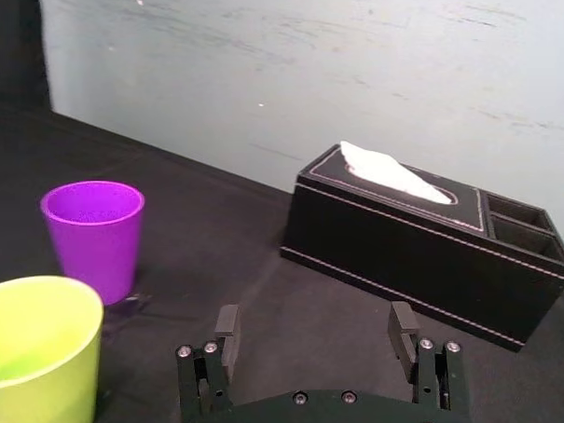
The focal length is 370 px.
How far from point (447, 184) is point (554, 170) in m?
0.34

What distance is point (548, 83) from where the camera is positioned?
0.55m

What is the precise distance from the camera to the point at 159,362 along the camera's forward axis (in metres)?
0.25

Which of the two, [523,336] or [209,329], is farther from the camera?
[523,336]

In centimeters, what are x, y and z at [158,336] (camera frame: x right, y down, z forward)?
(-9.0, 9.2, 26.8)

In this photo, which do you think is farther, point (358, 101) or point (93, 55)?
point (93, 55)

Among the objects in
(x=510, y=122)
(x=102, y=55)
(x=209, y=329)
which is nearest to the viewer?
(x=209, y=329)

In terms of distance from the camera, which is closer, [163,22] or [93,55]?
[163,22]

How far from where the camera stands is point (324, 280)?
14.17 inches

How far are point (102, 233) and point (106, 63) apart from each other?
0.80 metres

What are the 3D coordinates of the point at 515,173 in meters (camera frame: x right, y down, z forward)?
(0.400, -0.065, 0.615)

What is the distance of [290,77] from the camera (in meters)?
0.71

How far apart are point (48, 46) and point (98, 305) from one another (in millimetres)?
1018

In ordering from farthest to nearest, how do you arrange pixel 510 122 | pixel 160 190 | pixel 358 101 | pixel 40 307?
pixel 358 101 → pixel 510 122 → pixel 160 190 → pixel 40 307

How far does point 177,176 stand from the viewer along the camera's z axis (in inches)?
19.68

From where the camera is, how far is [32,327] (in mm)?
194

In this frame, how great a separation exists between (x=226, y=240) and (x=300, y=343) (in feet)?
0.48

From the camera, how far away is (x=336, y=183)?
1.093ft

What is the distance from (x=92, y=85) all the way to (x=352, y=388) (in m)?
0.96

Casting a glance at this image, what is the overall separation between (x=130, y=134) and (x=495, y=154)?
0.82 metres

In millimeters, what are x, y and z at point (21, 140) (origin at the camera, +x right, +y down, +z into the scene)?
(-358, -98, 512)

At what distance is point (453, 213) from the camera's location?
0.32 meters

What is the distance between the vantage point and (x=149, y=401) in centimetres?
22.5
